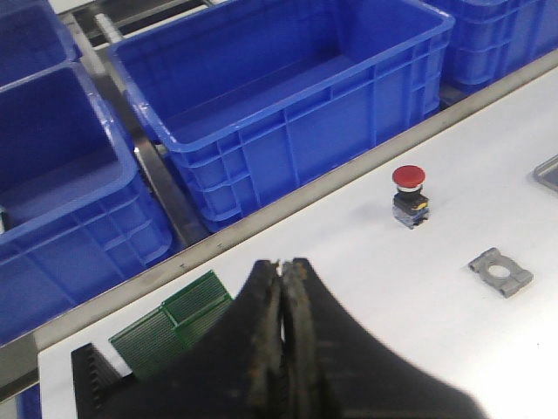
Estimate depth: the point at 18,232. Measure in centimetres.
43.0 cm.
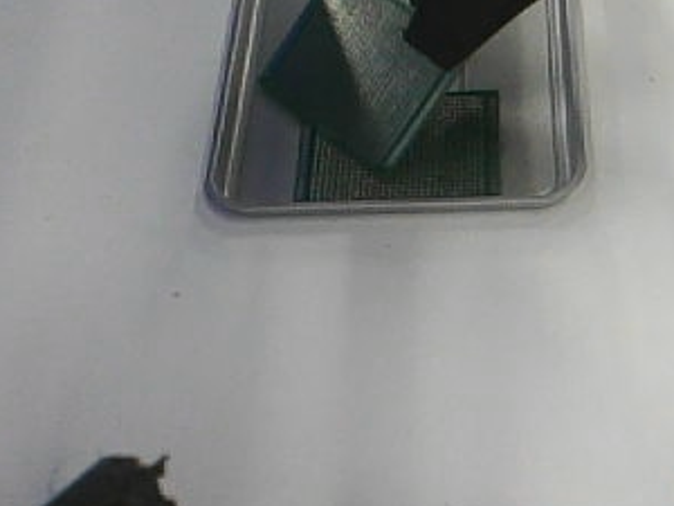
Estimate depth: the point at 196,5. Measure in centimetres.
50.9 cm.
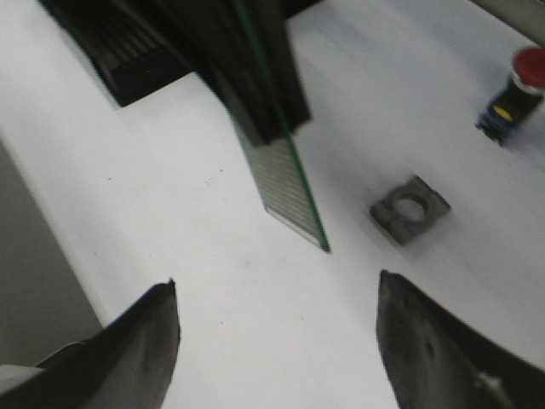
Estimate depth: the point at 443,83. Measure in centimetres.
41.4 cm.
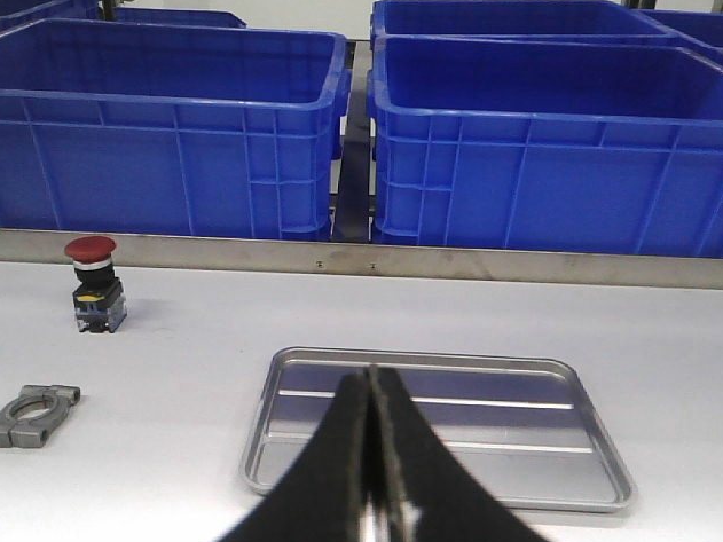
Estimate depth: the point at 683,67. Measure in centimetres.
73.3 cm.
